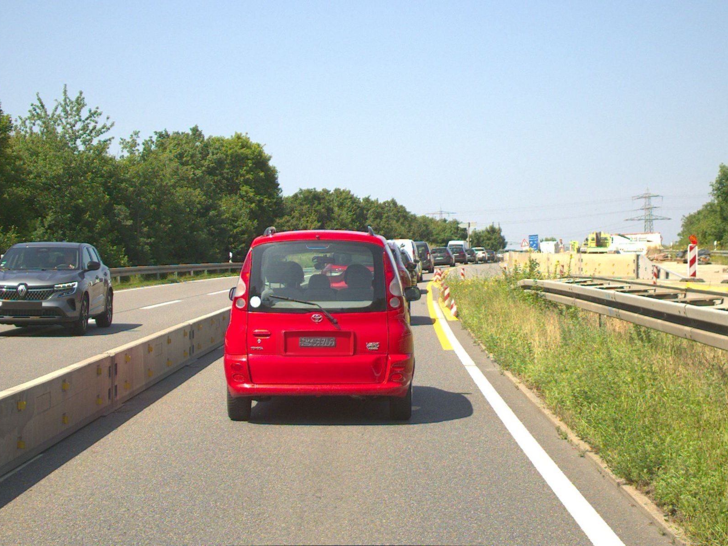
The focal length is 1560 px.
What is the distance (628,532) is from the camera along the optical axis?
841 cm

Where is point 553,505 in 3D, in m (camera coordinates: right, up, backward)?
(1.13, -1.37, -9.27)

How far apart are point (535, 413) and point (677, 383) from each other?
1.74 metres

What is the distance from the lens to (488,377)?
18.1 m

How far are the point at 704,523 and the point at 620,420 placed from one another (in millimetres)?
3821

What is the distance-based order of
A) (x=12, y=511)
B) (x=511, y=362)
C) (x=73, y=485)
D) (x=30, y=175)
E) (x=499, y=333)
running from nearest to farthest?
(x=12, y=511), (x=73, y=485), (x=511, y=362), (x=499, y=333), (x=30, y=175)

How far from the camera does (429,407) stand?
14805 millimetres

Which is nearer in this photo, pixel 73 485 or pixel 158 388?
pixel 73 485

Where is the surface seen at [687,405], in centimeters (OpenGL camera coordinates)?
(232, -94, -1123)

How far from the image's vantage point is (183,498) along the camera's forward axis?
9404mm

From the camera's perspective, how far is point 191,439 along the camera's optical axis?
12.3 m

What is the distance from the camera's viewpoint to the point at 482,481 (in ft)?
33.2

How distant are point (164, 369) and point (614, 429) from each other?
732 cm

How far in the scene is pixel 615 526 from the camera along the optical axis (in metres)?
8.54

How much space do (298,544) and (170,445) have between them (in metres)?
4.11

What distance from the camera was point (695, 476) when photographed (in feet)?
27.7

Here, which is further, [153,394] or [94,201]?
[94,201]

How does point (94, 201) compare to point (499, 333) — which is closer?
point (499, 333)

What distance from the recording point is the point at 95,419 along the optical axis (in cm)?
1294

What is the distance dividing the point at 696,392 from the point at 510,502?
2.52m

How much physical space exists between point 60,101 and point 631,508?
187 ft

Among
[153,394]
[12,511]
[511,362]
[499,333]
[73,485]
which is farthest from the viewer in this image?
[499,333]

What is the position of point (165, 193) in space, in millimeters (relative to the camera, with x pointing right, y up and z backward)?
(-10162, 4044, -79748)
